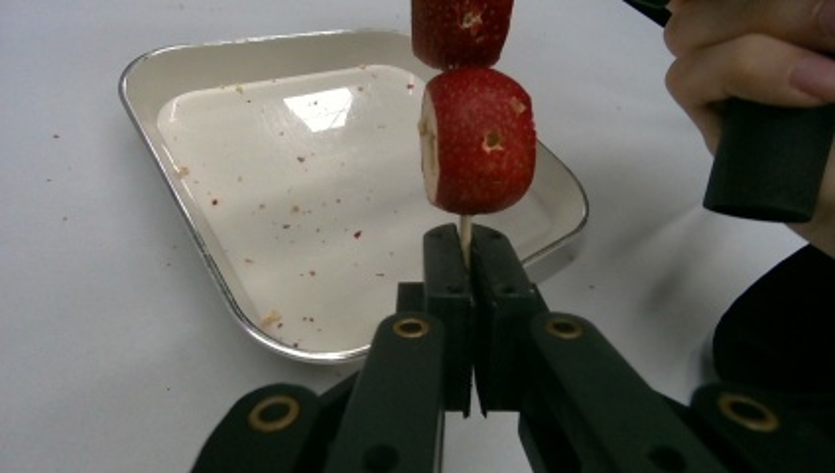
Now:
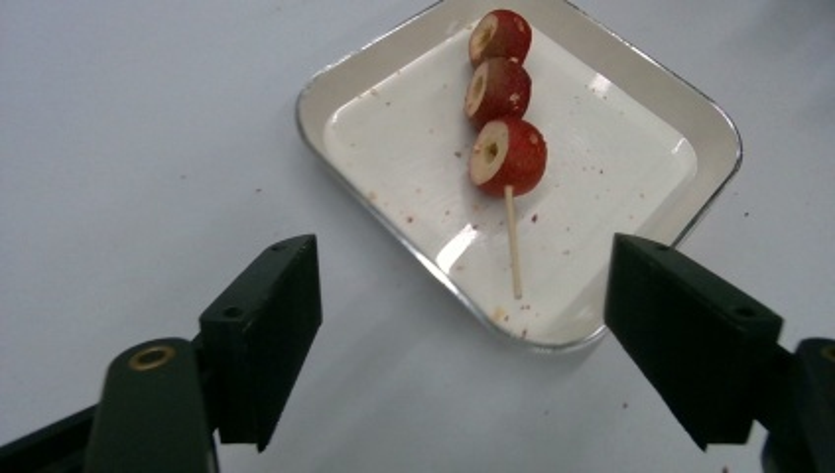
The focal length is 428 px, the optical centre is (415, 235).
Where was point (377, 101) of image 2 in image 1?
[237, 96]
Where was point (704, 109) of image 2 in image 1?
[561, 177]
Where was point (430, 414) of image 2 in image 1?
[124, 420]
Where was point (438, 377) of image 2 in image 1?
[161, 376]
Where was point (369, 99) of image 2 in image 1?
[230, 93]
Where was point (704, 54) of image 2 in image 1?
[581, 147]
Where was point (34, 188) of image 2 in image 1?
out of view
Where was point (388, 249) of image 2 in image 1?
[176, 226]
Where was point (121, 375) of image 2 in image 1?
on the gripper
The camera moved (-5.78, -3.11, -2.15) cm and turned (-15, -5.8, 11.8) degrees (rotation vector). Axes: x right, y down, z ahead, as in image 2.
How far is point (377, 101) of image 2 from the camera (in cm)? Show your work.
Match in image 1: (237, 96)
Lens distortion: small
Corrected for the turn = (237, 96) rotated by (15, 5.8, -11.8) degrees = (231, 8)
Parallax in x = 231 - 377 = -146 px
Pixels from centre = 231 - 415 = -184 px
Depth = (focal length × move right - pixels from centre × move ahead) / parallax = (428 × (-5.78) - (-184) × (-2.15)) / (-146) = (-2473.84 - 395.6) / (-146) = -2869.44 / (-146) = 19.7 cm
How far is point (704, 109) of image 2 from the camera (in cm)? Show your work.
Match in image 1: (561, 177)
Lens distortion: small
Corrected for the turn = (561, 177) rotated by (15, 5.8, -11.8) degrees = (597, 13)
Parallax in x = 597 - 704 = -107 px
Pixels from centre = 597 - 415 = 182 px
Depth = (focal length × move right - pixels from centre × move ahead) / parallax = (428 × (-5.78) - 182 × (-2.15)) / (-107) = (-2473.84 - (-391.3)) / (-107) = -2082.54 / (-107) = 19.5 cm
